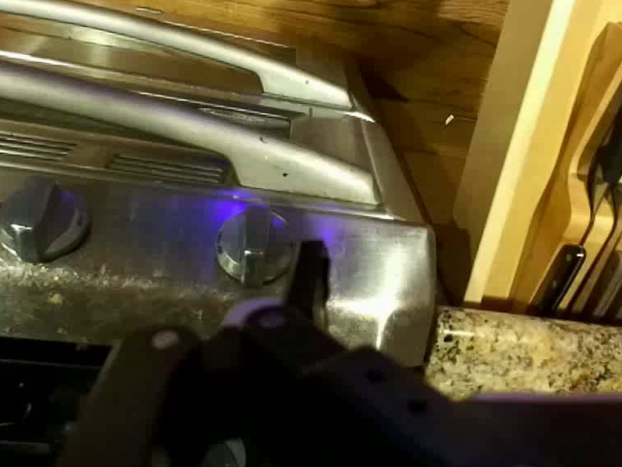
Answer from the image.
Operator: Find the depth of point <452, 116>. Answer in cm. A rough figure will do. Write numbers in words.
Robot: one hundred twenty-five centimetres
Operator: Find the depth of point <586, 30>. Answer in cm. A rough figure will do. Write numbers in words.
Robot: forty-eight centimetres
Operator: Find the depth of point <526, 400>. Answer in cm. A rough figure will do. Write numbers in words.
Robot: ten centimetres
Operator: Find the depth of point <486, 57>. Answer in cm. A rough figure will do. Write numbers in words.
Robot: one hundred twenty-one centimetres
Operator: Find the depth of point <481, 94>. Answer in cm. A rough figure will do. Write numbers in words.
Robot: one hundred twenty-four centimetres
Operator: Find the depth of point <318, 335>. Answer in cm. A rough figure will do. Write numbers in words.
Robot: eleven centimetres
Operator: What depth would a depth sensor at the camera report for point <370, 17>? Answer in cm. A rough figure will do. Write numbers in words.
Robot: one hundred nineteen centimetres
